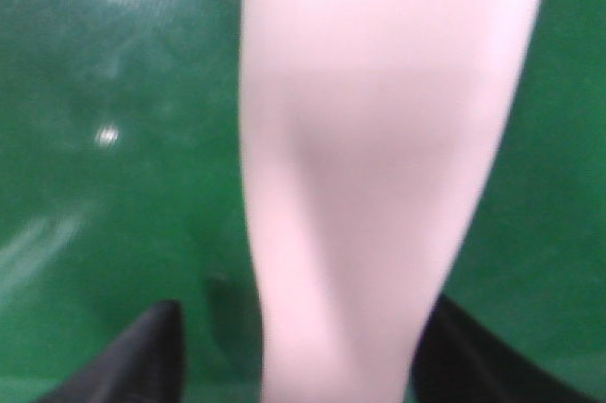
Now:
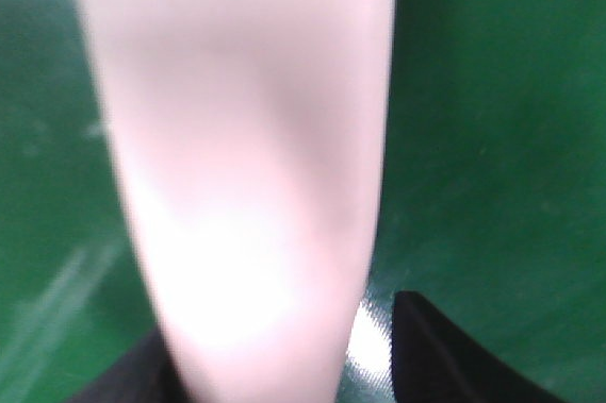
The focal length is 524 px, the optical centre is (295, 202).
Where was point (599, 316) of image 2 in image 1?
[530, 315]
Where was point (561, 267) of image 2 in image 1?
[495, 257]
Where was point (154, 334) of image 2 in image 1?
on the gripper
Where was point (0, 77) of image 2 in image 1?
out of view
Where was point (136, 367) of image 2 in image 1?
on the gripper
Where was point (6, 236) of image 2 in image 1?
out of view
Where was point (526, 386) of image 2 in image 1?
on the gripper
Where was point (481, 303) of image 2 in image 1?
hidden
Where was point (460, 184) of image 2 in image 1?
hidden
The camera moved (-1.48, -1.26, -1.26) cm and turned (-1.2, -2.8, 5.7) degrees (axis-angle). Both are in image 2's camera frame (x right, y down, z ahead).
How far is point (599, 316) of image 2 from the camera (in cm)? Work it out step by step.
In image 1: (530, 315)
Lens distortion: small
With the camera's turn undone = (530, 315) rotated by (1.2, 2.8, -5.7) degrees = (570, 281)
Parallax in y = 281 - 316 = -35 px
Pixels from centre = 281 - 202 = 79 px
Depth = (focal length * move down - pixels from centre * move ahead) / parallax = (524 * (-1.26) - 79 * (-1.26)) / (-35) = (-660.24 - (-99.54)) / (-35) = -560.7 / (-35) = 16.0 cm
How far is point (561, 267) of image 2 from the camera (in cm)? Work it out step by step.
In image 1: (495, 257)
Lens distortion: small
With the camera's turn undone = (495, 257) rotated by (1.2, 2.8, -5.7) degrees = (529, 225)
Parallax in y = 225 - 267 = -42 px
Pixels from centre = 225 - 202 = 23 px
Depth = (focal length * move down - pixels from centre * move ahead) / parallax = (524 * (-1.26) - 23 * (-1.26)) / (-42) = (-660.24 - (-28.98)) / (-42) = -631.26 / (-42) = 15.0 cm
